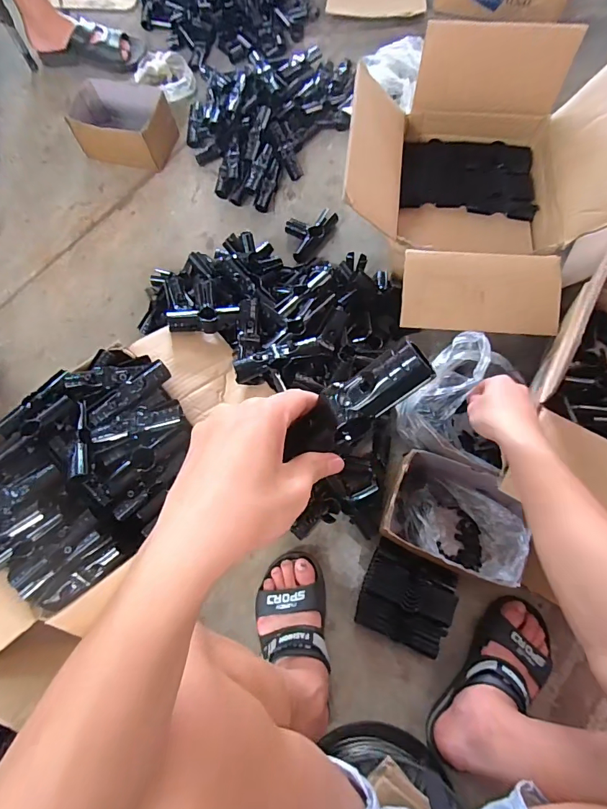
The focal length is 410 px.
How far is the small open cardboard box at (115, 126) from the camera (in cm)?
93.5
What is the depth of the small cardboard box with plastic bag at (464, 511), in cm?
66.2
